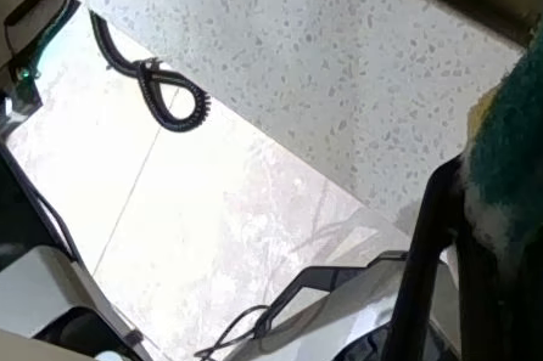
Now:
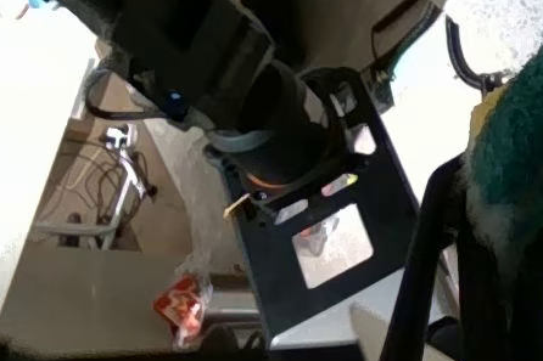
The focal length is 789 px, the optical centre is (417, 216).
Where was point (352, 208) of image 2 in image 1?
out of view
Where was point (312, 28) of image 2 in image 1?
out of view
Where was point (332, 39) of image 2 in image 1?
out of view
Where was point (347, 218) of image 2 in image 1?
out of view
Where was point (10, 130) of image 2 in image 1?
out of view
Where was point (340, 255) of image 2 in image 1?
out of view
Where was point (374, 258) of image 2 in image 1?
out of view
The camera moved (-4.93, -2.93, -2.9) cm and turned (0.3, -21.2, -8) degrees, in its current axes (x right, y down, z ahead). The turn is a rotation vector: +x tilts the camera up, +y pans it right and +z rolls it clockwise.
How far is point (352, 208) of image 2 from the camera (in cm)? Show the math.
Match in image 1: out of view, so can't triangulate
Depth ≈ 64.0 cm
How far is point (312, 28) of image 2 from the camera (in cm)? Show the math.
Match in image 1: out of view, so can't triangulate
Depth ≈ 222.2 cm
